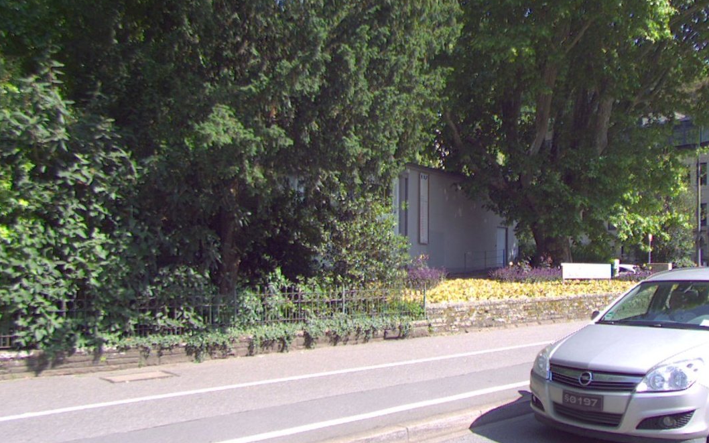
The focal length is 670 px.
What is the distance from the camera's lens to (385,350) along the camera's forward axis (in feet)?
34.1

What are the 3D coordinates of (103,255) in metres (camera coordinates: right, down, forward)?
(-3.22, 0.43, 8.81)

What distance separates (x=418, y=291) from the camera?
13917 mm

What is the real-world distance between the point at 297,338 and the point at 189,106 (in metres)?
3.75

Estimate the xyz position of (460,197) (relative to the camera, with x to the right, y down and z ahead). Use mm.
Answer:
(5338, -1157, 32968)

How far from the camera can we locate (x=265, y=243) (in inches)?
525

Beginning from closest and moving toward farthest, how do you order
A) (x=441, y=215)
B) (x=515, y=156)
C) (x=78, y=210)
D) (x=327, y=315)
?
(x=78, y=210)
(x=327, y=315)
(x=515, y=156)
(x=441, y=215)

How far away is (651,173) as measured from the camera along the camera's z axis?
31026 millimetres

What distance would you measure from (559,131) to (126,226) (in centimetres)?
2935

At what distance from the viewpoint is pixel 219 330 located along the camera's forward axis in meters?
9.82

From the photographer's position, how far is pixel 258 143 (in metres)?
8.57

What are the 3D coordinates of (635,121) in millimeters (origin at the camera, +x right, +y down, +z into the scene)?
(12403, -4240, 28836)

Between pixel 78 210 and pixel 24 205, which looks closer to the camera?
pixel 24 205

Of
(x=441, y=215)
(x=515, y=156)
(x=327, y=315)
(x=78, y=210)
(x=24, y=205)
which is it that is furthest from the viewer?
(x=441, y=215)

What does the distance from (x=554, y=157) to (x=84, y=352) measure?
29.3m

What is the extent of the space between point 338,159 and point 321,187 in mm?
1606

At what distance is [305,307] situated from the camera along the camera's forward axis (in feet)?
35.6

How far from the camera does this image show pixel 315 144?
35.3 ft

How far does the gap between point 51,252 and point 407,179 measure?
21749 mm

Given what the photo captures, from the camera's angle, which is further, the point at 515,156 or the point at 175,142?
the point at 515,156

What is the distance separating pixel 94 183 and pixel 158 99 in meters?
1.45

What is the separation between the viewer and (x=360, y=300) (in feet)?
42.0

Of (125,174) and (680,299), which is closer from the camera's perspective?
(680,299)
